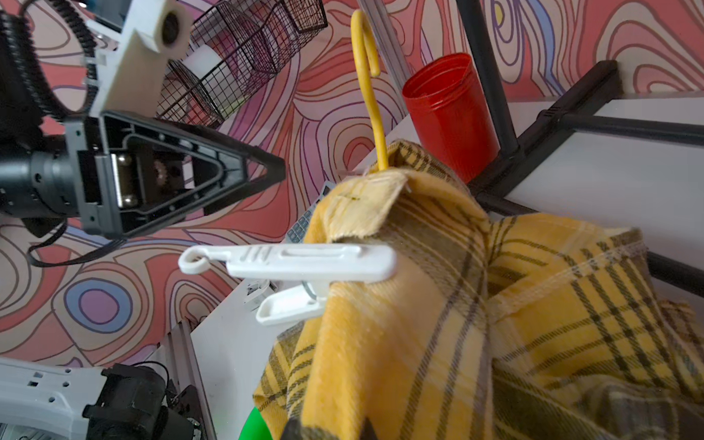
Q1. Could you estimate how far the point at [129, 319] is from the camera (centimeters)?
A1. 66.3 centimeters, roughly.

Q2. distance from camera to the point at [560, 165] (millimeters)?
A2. Looks like 486 millimeters.

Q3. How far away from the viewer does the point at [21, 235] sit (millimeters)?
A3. The camera is 545 millimeters from the point at [21, 235].

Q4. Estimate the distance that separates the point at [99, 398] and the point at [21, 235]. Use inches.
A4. ~14.2 inches

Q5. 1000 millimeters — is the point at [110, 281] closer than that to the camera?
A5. yes

